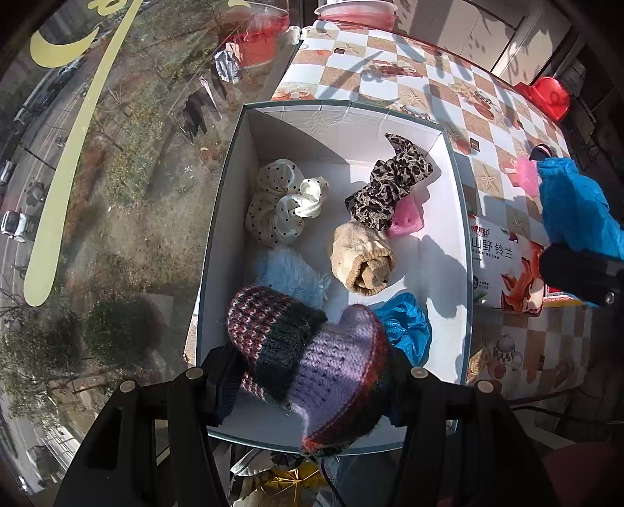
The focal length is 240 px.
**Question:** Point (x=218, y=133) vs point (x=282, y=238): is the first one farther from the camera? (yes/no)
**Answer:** yes

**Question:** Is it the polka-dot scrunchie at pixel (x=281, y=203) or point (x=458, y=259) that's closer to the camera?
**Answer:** point (x=458, y=259)

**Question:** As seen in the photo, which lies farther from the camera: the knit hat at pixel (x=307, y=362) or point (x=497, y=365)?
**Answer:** point (x=497, y=365)

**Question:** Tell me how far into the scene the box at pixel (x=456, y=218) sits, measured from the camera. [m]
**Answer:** 0.177 metres

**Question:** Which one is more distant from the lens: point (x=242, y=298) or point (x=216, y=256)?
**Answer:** point (x=216, y=256)

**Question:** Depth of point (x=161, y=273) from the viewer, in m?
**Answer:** 1.021 metres

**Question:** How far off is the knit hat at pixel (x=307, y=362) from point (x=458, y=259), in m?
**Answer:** 0.164 metres

